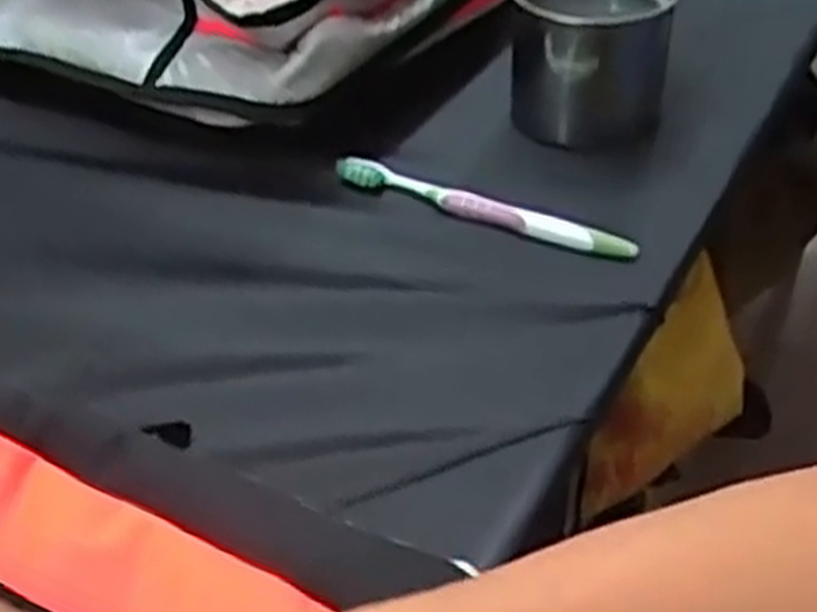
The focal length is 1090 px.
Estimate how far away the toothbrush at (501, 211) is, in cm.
65.0
